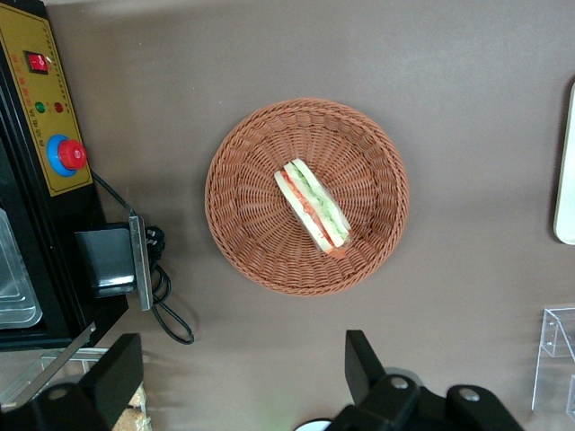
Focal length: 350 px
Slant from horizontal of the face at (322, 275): 52°
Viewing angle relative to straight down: 17°
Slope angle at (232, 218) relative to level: 55°
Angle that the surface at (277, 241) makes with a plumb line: 89°
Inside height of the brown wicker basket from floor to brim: 4.3 cm
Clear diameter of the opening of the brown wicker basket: 27.4 cm
